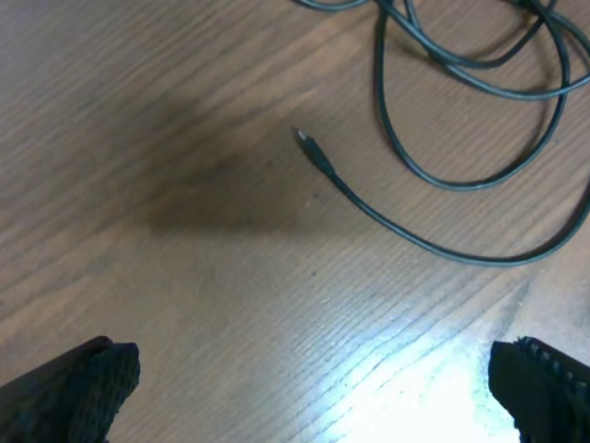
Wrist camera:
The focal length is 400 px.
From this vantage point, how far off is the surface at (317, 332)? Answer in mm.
It's roughly 243 mm from the lens.
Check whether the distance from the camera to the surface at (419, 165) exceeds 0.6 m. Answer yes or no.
no
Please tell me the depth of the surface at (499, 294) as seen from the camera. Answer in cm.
Somewhere near 24.0 cm.
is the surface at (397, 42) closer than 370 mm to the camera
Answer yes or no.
yes
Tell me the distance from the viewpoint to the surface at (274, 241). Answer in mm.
Roughly 250 mm from the viewpoint.
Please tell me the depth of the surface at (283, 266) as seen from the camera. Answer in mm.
Close to 248 mm.
